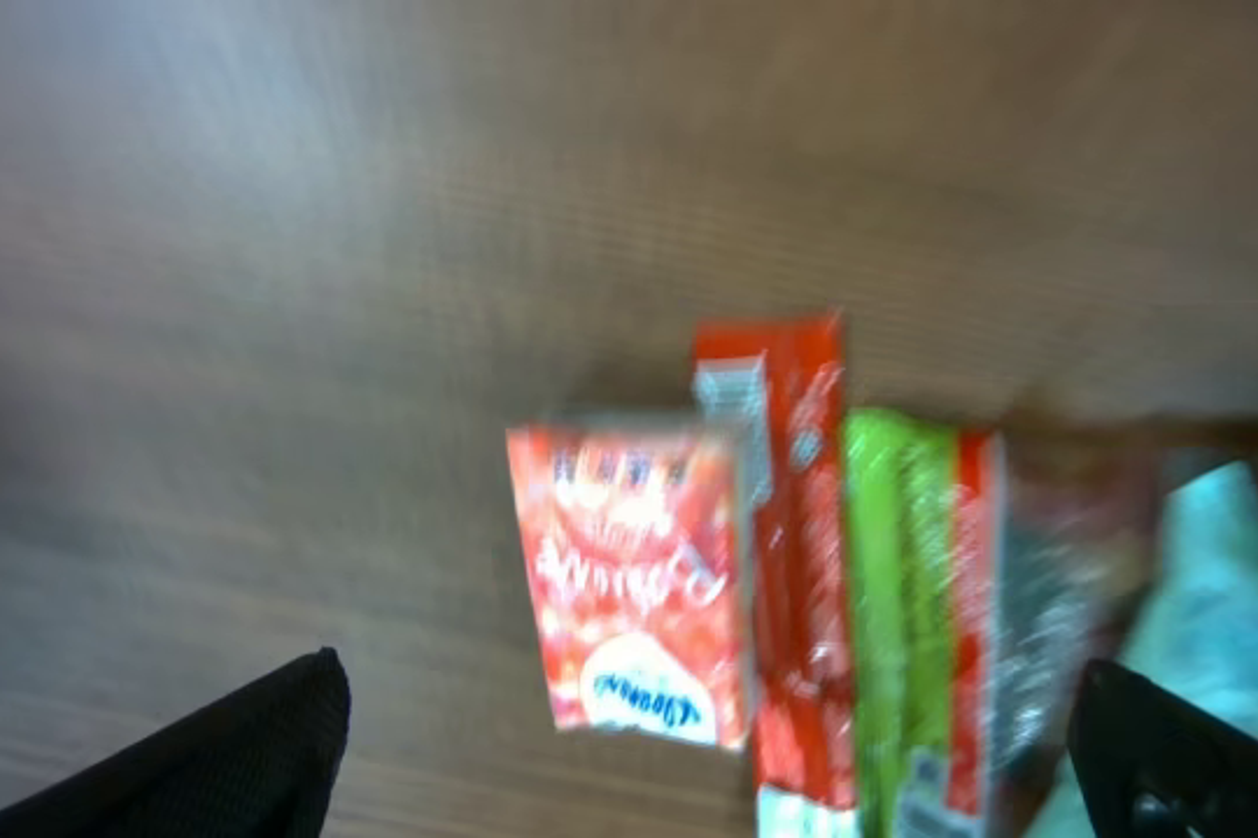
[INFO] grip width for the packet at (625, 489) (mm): 47
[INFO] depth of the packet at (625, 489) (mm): 158
